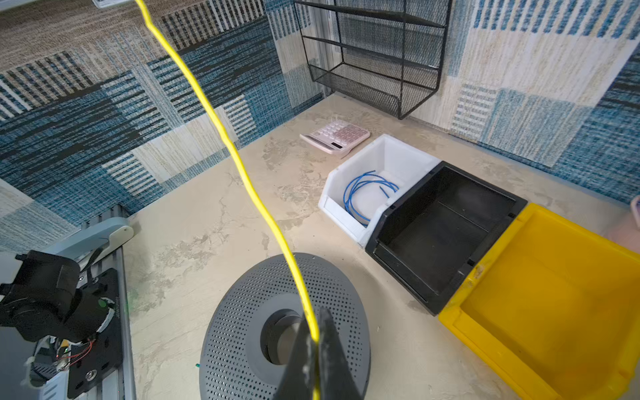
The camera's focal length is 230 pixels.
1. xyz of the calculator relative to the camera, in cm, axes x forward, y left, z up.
56.0, -4.9, 13.8
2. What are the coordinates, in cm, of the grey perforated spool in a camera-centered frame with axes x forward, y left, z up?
24.6, 8.5, -18.1
